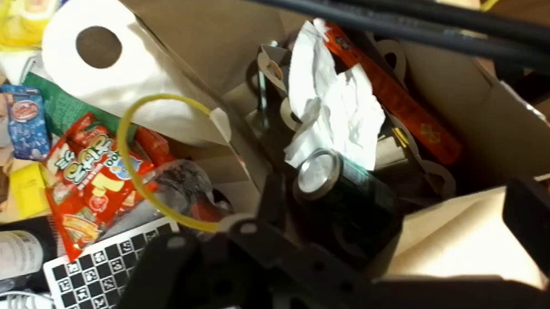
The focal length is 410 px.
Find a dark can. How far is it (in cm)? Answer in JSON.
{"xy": [337, 189], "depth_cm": 37.5}
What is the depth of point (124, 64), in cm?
36.4
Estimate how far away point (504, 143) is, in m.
0.31
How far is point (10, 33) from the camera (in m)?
0.62
